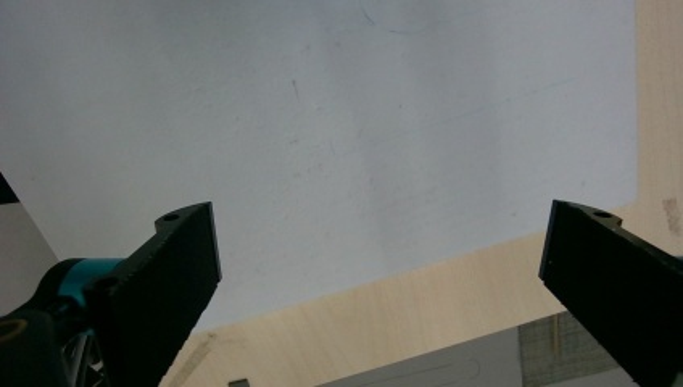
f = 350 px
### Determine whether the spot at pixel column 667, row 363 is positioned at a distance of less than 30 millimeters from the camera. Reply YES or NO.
NO

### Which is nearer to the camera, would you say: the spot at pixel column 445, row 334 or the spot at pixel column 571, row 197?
spot at pixel column 571, row 197

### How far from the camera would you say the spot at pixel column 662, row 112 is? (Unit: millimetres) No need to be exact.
298

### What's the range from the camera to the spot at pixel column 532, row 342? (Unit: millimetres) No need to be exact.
1196

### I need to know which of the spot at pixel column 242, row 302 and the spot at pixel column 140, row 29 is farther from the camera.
spot at pixel column 242, row 302

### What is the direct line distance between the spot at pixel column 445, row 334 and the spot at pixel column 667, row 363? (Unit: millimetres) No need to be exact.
323

